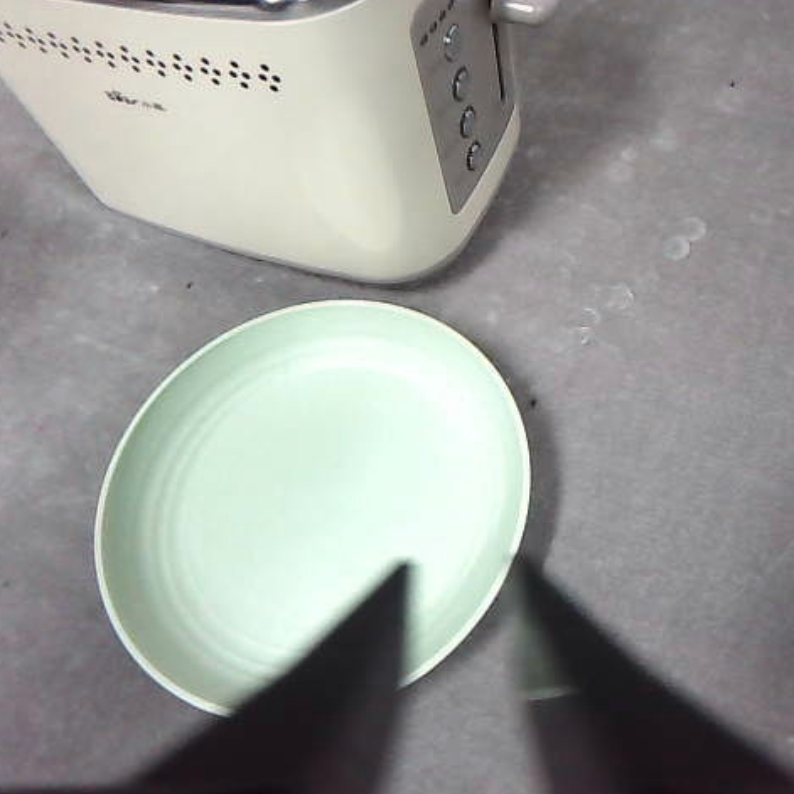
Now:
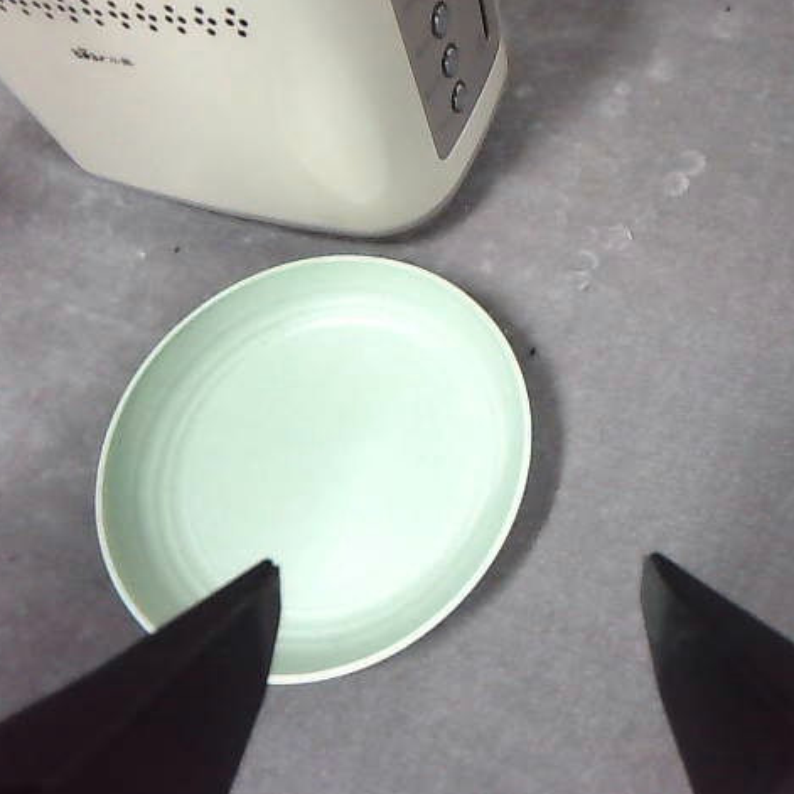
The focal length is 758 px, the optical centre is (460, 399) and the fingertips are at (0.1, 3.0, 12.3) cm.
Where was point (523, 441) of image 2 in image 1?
[521, 490]
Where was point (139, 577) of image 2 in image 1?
[133, 609]
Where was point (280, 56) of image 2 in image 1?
[308, 110]
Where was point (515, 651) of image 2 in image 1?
[503, 701]
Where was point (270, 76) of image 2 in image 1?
[296, 128]
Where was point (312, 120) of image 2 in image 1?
[333, 171]
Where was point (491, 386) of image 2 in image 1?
[492, 434]
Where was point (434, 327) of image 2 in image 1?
[438, 374]
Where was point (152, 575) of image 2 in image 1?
[147, 608]
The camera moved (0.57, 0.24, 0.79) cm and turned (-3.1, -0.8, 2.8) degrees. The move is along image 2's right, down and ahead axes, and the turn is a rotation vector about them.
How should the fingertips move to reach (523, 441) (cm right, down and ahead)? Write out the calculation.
In image 1: (521, 490)
Lens distortion: small
With the camera's turn undone = (521, 490) rotated by (3.1, 0.8, -2.8) degrees = (535, 445)
Shift in x = 535 - 523 = 12 px
Pixels from centre = 535 - 460 = 75 px
Depth = (focal length * move right - pixels from centre * move ahead) / shift = (758 * 0.57 - 75 * 0.79) / 12 = (432.06 - 59.25) / 12 = 372.81 / 12 = 31.1 cm
Right of the camera = (x - centre x) * depth / focal length = (523 - 460) * 31.1 / 758 = 2.6 cm
Down from the camera = (y - centre y) * depth / focal length = (441 - 399) * 31.1 / 758 = 1.7 cm
Offset = (right, down, depth) - fingertips = (2.6, 1.7, 31.1) - (0.1, 3.0, 12.3) = (2.5, -1.3, 18.8) cm
Between the fingers? no
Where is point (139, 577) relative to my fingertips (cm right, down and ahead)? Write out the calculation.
In image 1: (133, 609)
Lens distortion: small
With the camera's turn undone = (133, 609) rotated by (3.1, 0.8, -2.8) degrees = (159, 579)
Shift in x = 159 - 139 = 20 px
Pixels from centre = 159 - 460 = -301 px
Depth = (focal length * move right - pixels from centre * move ahead) / shift = (758 * 0.57 - (-301) * 0.79) / 20 = (432.06 - (-237.79)) / 20 = 669.85 / 20 = 33.5 cm
Right of the camera = (x - centre x) * depth / focal length = (139 - 460) * 33.5 / 758 = -14.2 cm
Down from the camera = (y - centre y) * depth / focal length = (577 - 399) * 33.5 / 758 = 7.9 cm
Offset = (right, down, depth) - fingertips = (-14.2, 7.9, 33.5) - (0.1, 3.0, 12.3) = (-14.3, 4.9, 21.2) cm
Between the fingers? no
